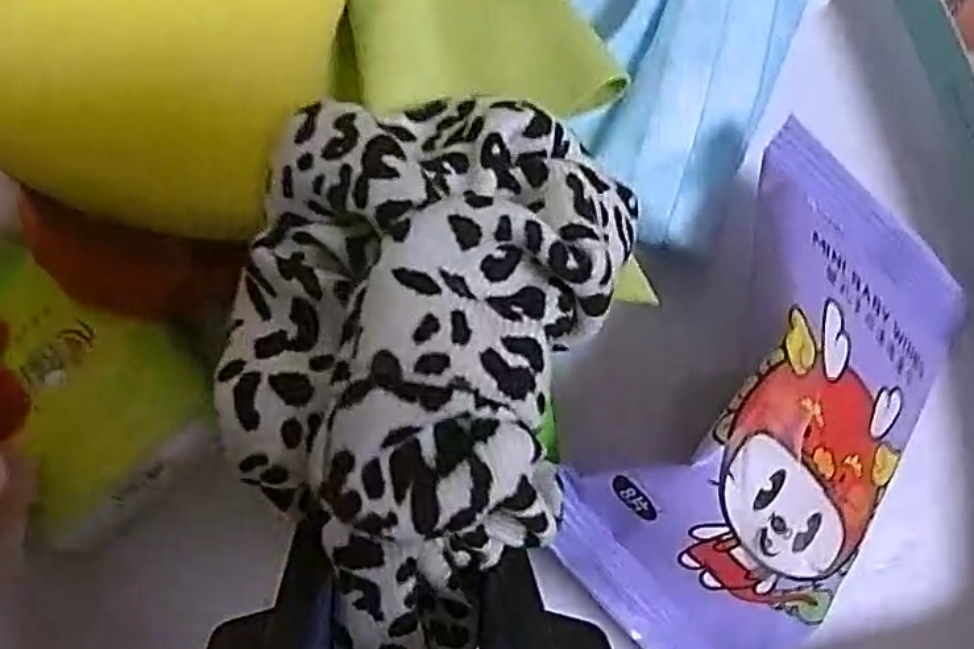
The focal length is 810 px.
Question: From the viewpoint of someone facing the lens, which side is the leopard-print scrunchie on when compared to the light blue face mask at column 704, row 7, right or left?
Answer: right

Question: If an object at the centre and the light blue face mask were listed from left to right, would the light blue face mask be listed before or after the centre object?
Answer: after

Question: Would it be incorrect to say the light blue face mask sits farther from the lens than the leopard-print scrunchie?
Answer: no

